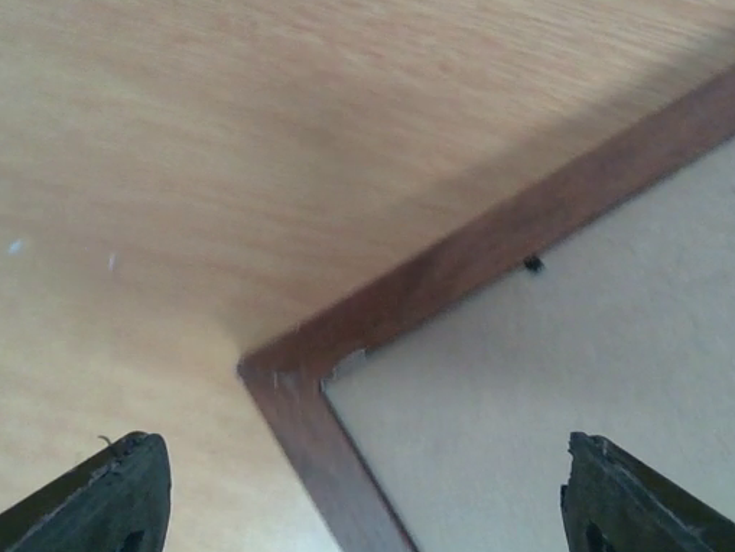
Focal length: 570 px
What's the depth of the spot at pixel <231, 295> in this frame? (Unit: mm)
155 millimetres.
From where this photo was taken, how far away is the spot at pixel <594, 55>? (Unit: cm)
16.0 centimetres.
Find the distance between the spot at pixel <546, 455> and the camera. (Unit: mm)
160 millimetres.
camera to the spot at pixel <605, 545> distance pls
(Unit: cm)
8.5 centimetres.
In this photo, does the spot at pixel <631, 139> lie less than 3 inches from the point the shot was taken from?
Nope.
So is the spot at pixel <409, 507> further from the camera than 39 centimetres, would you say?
Nope.
